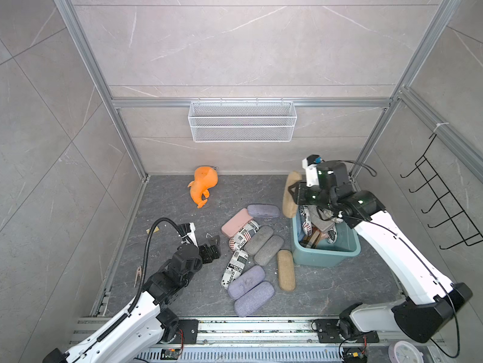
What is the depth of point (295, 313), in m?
0.793
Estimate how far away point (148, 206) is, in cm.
109.5
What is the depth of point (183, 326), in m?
0.763
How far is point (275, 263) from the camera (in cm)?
90.3
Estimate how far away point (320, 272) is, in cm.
88.8
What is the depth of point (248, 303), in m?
0.782
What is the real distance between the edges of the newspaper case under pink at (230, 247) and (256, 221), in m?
0.164
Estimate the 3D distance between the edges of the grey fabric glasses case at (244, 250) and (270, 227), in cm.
15.9
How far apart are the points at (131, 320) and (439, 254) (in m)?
0.962
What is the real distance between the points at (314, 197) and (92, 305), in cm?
91.6
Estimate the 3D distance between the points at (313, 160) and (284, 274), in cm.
46.1
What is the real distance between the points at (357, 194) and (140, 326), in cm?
59.6
